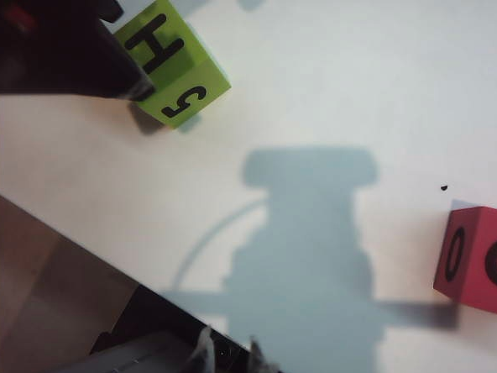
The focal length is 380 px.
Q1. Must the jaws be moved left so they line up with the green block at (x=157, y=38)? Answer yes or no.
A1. yes

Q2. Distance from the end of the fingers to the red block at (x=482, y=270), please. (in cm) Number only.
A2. 14.7

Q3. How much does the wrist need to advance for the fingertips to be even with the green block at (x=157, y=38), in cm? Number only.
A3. 18.1

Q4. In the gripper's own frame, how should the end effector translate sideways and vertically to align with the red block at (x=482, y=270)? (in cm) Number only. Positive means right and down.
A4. 11.4, 4.6

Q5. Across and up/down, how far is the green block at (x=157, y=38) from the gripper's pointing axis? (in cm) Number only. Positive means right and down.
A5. -5.8, -4.5

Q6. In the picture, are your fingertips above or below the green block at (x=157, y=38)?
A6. below

